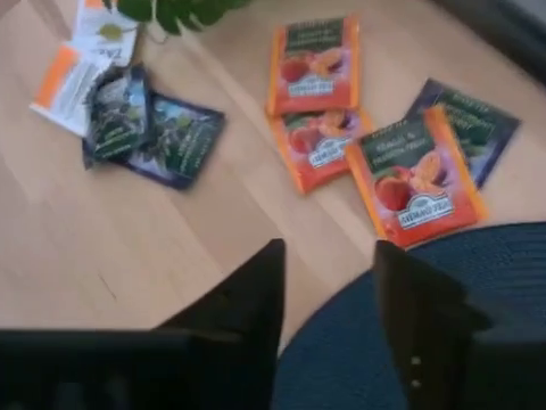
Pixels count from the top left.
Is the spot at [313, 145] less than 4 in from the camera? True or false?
False

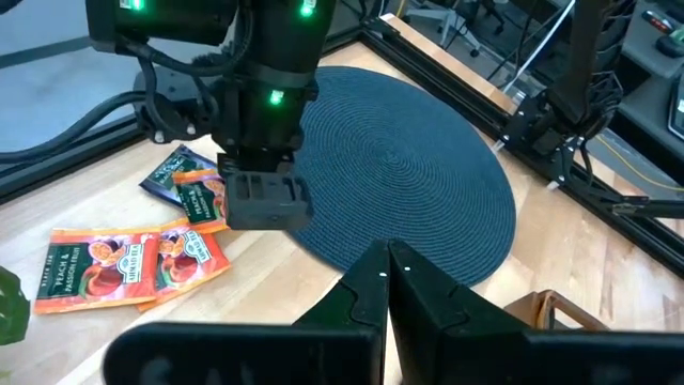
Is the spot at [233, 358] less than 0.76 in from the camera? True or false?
False

